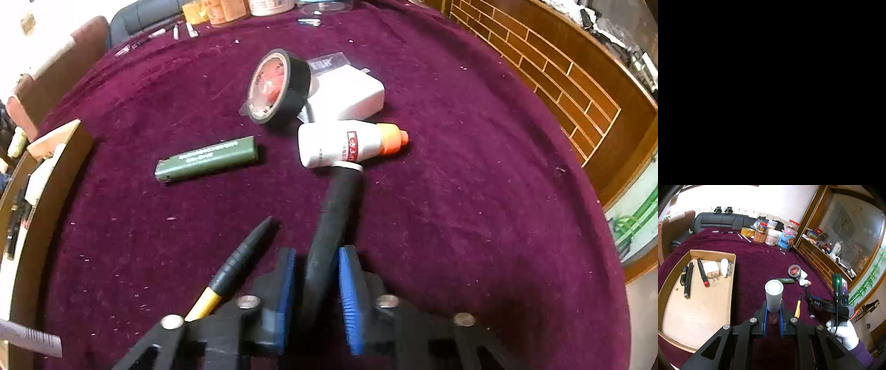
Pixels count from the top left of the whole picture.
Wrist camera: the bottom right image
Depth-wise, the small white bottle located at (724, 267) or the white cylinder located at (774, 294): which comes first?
It looks like the white cylinder is nearer.

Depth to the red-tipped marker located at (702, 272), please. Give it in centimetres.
I'd say 19.2 centimetres.

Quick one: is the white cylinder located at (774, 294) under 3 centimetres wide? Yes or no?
yes

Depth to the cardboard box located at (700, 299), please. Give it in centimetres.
15.7 centimetres.

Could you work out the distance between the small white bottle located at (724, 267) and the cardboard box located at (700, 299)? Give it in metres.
Just about 0.122 metres.

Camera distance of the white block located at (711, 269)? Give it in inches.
Roughly 8.1 inches from the viewpoint.

